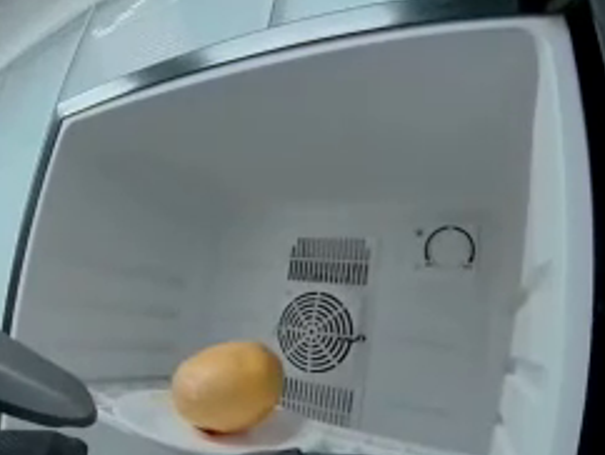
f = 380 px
Input: Range to the food at (228, 386) (metres)? Answer in JSON.
Output: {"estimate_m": 0.229}
Input: How wide should I open the fingers to get around the food at (228, 386) (metres)? Answer in JSON.
Output: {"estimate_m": 0.071}
